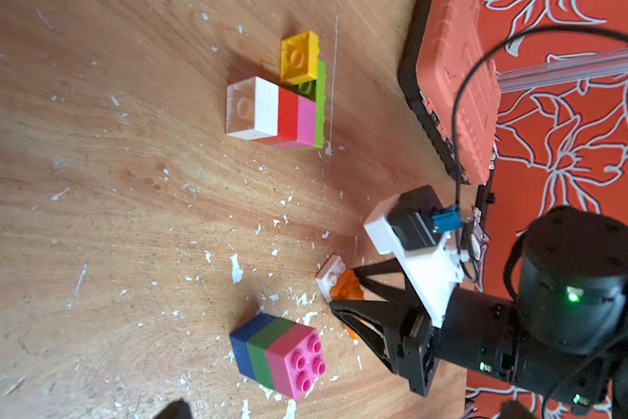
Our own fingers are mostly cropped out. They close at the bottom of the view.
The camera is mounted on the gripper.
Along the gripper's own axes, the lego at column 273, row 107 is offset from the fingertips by 0.047 m to the left, 0.053 m up and 0.173 m forward.
